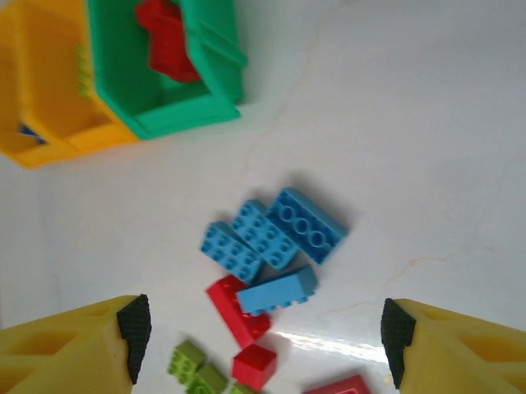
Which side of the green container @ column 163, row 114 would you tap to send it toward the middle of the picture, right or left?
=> left
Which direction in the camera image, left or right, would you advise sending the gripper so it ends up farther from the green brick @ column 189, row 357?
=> right
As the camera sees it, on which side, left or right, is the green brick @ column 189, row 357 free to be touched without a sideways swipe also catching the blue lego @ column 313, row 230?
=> left
